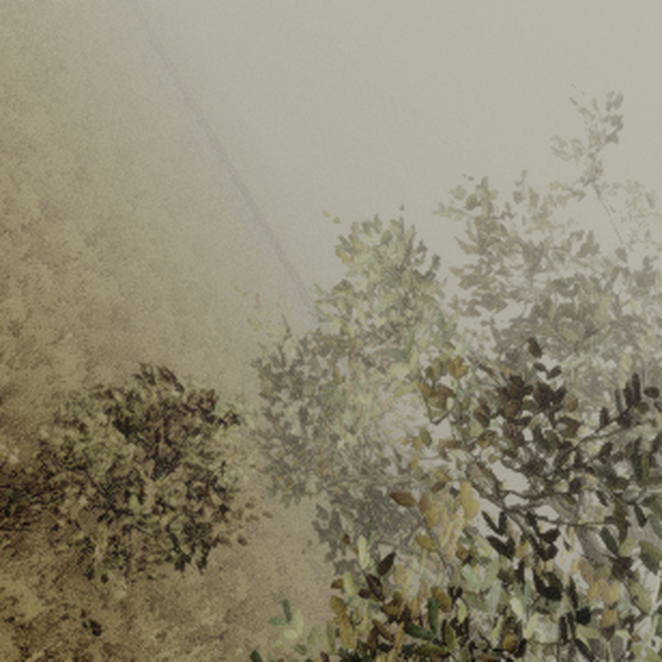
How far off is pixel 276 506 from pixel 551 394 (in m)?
11.4

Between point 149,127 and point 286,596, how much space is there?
51.3ft

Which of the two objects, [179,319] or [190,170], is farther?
[190,170]

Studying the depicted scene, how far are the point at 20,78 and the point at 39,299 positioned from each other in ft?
20.5

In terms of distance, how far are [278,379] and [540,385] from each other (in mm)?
6766

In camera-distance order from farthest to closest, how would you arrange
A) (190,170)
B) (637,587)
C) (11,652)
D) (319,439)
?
(190,170) > (319,439) > (11,652) > (637,587)

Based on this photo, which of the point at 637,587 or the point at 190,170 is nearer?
the point at 637,587

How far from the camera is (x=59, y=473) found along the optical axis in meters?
7.44

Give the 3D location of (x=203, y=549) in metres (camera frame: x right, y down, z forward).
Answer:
(-1.43, 2.40, 8.17)

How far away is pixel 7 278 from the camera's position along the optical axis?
10534 millimetres

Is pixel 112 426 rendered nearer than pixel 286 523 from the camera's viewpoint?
Yes

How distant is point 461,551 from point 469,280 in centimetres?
591

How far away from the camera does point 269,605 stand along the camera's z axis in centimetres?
1174

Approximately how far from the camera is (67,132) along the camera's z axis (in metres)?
15.1

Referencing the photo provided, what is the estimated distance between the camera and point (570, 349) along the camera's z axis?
9874 mm

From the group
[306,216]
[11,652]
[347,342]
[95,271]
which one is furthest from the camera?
[306,216]

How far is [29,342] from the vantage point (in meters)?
9.76

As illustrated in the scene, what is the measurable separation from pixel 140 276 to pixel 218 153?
1933 cm

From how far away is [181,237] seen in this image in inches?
798

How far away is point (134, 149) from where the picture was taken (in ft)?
64.6

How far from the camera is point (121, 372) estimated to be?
1197cm

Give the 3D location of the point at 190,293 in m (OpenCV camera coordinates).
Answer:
(-3.61, -1.08, 17.96)

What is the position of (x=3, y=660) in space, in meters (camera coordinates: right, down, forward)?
(-2.79, 2.77, 6.40)
